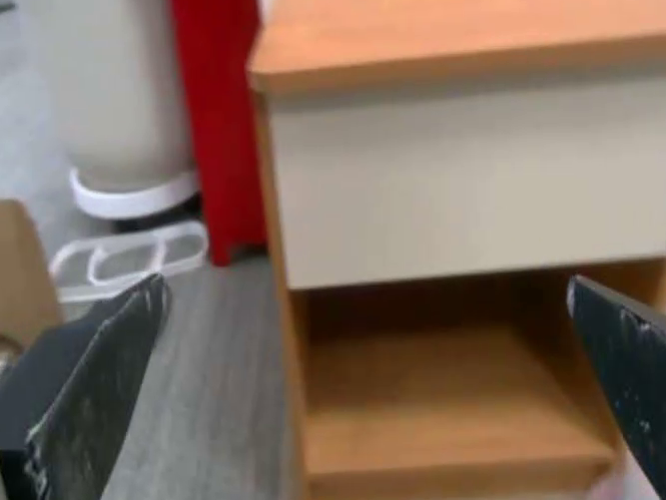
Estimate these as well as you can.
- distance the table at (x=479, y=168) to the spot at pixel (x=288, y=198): 16 centimetres
